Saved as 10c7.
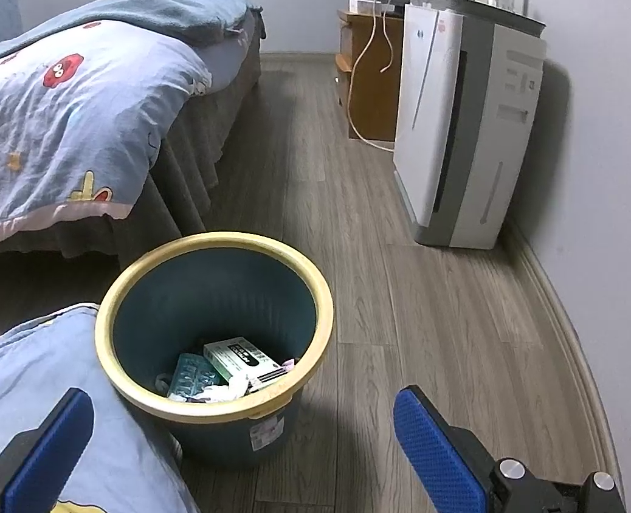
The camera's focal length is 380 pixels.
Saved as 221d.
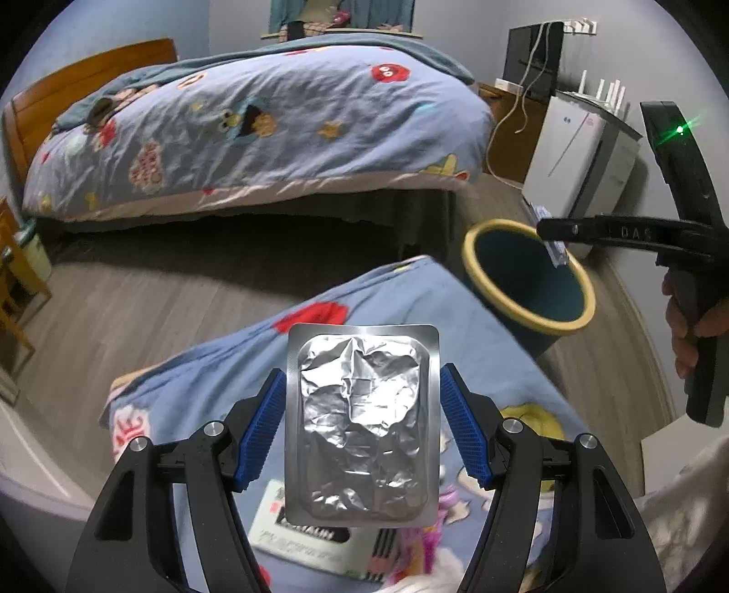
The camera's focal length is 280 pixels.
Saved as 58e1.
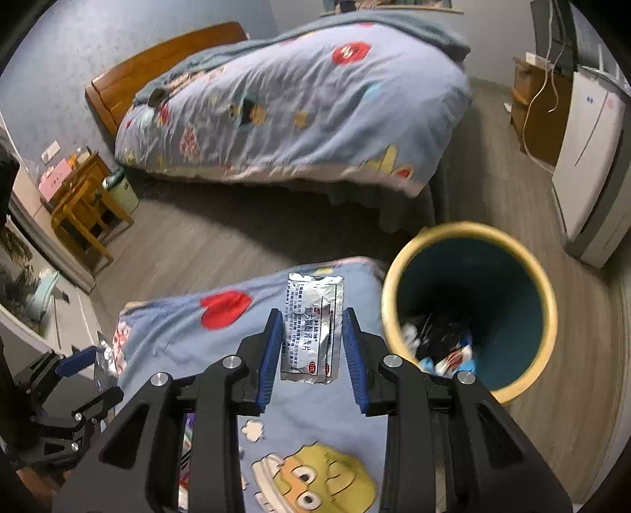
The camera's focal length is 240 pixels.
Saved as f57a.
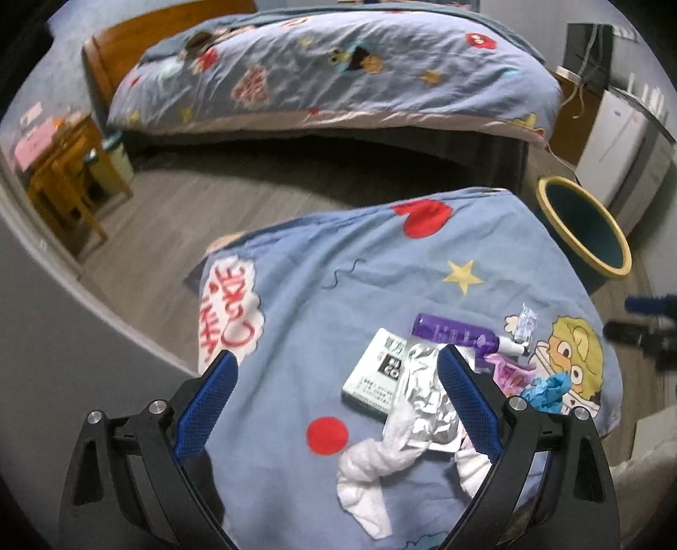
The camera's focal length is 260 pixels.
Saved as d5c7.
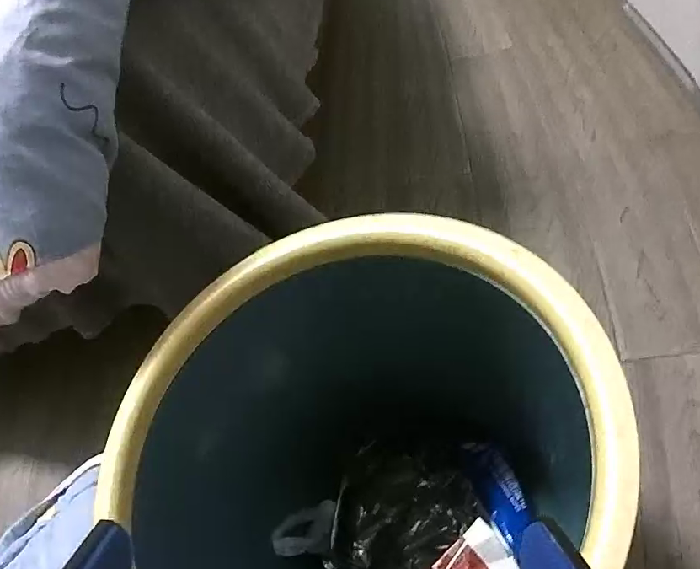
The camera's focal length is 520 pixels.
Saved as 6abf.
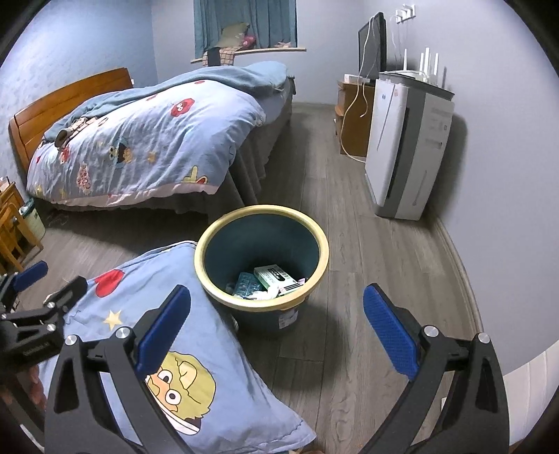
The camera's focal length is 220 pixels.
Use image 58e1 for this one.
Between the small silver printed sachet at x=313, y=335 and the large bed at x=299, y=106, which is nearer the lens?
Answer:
small silver printed sachet
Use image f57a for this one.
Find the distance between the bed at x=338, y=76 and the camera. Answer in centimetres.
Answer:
51.5
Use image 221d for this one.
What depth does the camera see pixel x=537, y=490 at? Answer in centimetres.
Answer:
4.6
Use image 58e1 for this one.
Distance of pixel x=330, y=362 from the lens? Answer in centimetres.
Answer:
12.0
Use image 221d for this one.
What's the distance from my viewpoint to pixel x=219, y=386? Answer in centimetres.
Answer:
26.5
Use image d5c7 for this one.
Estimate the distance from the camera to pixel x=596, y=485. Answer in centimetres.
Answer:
15.6
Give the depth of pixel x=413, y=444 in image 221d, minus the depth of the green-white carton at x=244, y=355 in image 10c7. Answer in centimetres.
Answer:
-42.6
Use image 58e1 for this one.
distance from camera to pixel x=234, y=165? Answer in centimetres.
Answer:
64.0
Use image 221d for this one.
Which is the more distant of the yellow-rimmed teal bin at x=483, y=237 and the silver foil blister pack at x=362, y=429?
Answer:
yellow-rimmed teal bin
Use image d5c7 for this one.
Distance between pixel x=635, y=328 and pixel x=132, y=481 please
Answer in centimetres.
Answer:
44.7
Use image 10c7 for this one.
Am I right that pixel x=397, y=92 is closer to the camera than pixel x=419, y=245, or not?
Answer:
no
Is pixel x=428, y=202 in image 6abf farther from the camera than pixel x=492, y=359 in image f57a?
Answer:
yes
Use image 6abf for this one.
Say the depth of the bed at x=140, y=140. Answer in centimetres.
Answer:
55.3
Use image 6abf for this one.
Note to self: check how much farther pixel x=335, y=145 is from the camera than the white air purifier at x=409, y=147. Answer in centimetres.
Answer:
85.7
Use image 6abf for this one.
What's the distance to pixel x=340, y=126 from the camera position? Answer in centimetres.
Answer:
130.2
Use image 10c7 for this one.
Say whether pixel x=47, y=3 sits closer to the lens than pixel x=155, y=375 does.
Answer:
no
